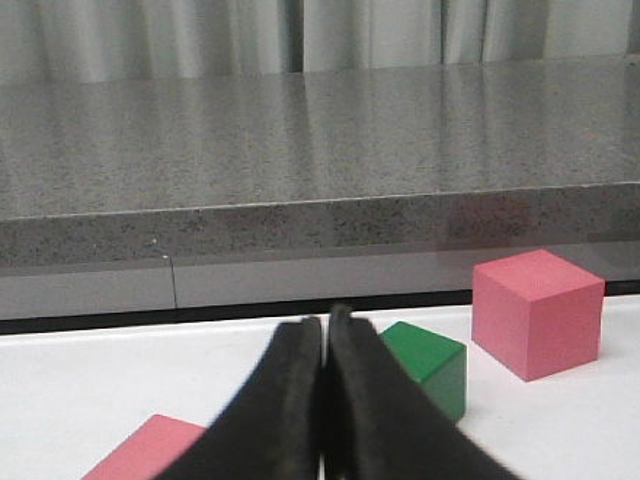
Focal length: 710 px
<question>How much distance separates the camera from the spot at pixel x=451, y=185?
A: 250 millimetres
B: 548 millimetres</question>
<answer>B</answer>
<question>Now determine: the spot at pixel x=482, y=419 or the spot at pixel x=12, y=233, which is farther from the camera?
A: the spot at pixel x=12, y=233
B: the spot at pixel x=482, y=419</question>
<answer>A</answer>
<question>The spot at pixel x=301, y=374 further away than the spot at pixel x=160, y=306?
A: Yes
B: No</question>
<answer>B</answer>
